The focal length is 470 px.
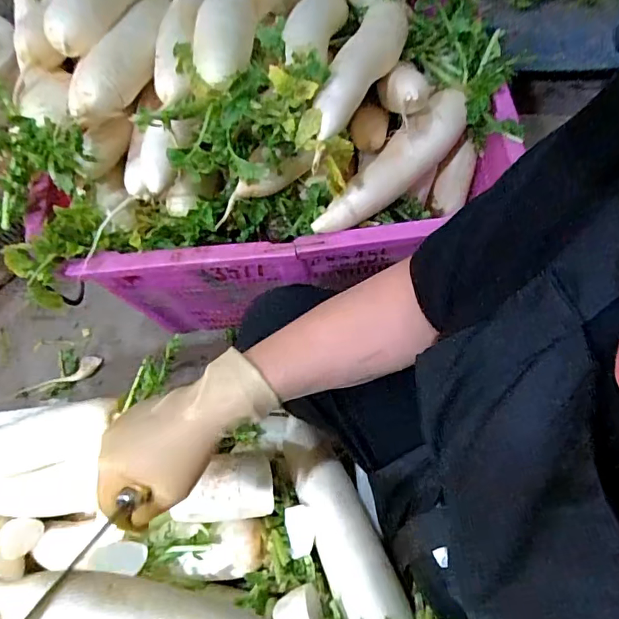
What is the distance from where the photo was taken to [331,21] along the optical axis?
2.338ft

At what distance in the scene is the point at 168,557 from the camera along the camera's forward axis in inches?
19.93

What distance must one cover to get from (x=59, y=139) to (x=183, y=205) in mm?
160

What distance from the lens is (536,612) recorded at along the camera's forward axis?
0.23m

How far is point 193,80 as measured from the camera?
542mm

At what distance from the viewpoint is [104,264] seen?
626mm

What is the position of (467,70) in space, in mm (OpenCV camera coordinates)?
(234, -349, 686)

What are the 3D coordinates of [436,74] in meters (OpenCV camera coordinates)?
(0.198, -0.358, 0.720)

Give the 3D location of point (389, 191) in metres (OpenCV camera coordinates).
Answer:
(0.109, -0.156, 0.629)

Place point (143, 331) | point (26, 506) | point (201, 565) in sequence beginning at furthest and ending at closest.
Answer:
point (143, 331) > point (26, 506) > point (201, 565)

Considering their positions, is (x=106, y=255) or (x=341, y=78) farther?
(x=106, y=255)

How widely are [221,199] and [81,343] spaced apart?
47.8 centimetres

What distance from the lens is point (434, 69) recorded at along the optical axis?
0.72 m

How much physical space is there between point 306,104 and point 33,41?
34.2 cm

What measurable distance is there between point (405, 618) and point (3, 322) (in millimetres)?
983

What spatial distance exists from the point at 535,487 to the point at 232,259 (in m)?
0.46

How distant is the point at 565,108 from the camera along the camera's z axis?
3.369ft

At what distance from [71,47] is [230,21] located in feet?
0.62

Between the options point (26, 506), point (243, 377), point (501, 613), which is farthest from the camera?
point (26, 506)

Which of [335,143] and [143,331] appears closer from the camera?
[335,143]

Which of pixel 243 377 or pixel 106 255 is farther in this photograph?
pixel 106 255

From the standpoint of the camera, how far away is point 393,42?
66.9 cm

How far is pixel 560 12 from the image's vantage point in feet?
3.24
